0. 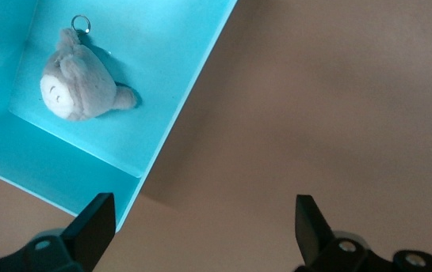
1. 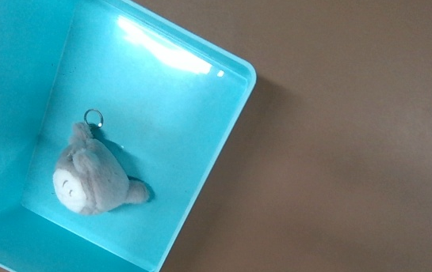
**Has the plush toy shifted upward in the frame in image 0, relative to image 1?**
yes

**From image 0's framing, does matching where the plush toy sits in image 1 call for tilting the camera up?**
yes

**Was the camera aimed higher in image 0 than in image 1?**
no

